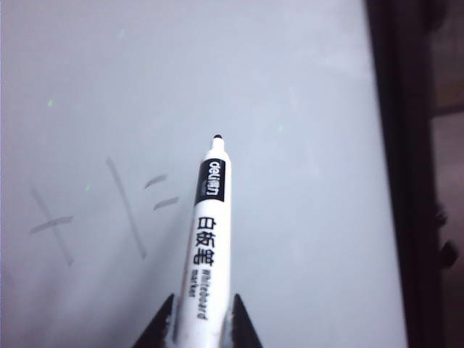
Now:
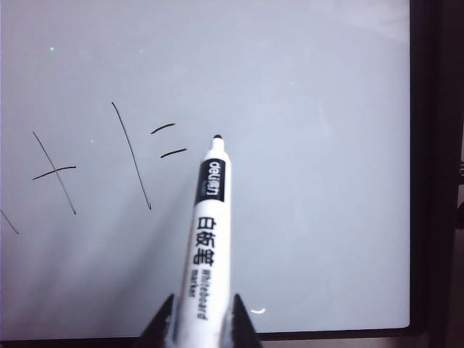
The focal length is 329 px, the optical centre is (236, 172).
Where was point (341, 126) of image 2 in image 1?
[322, 178]
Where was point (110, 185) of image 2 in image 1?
[105, 236]
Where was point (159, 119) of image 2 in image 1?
[151, 172]
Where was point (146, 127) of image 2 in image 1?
[140, 181]
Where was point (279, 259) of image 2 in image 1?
[271, 305]
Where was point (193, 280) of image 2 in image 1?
on the gripper
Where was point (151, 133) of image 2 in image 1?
[145, 187]
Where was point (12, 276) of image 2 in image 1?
[7, 326]
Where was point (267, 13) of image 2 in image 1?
[248, 81]
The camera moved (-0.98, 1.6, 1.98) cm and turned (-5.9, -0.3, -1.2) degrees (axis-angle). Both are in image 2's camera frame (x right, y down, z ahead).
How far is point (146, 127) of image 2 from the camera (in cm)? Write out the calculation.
Same point in image 1: (140, 181)
Lens distortion: small
Corrected for the turn = (140, 181) rotated by (5.9, 0.3, 1.2) degrees = (142, 145)
Disparity in y = 145 − 127 = 18 px
Pixels from centre = 145 − 172 = -27 px
Depth = (focal length × move down − pixels from centre × move ahead) ÷ disparity = (329 × 1.6 − (-27) × 1.98) ÷ 18 = (526.4 − (-53.46)) ÷ 18 = 579.86 ÷ 18 = 32.2 cm
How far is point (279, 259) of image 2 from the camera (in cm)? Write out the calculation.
Same point in image 1: (271, 305)
Lens distortion: small
Corrected for the turn = (271, 305) rotated by (5.9, 0.3, 1.2) degrees = (269, 268)
Disparity in x = 269 − 279 = -10 px
Pixels from centre = 269 − 236 = 33 px
Depth = (focal length × move right − pixels from centre × move ahead) ÷ disparity = (329 × (-0.98) − 33 × 1.98) ÷ (-10) = (-322.42 − 65.34) ÷ (-10) = -387.76 ÷ (-10) = 38.8 cm
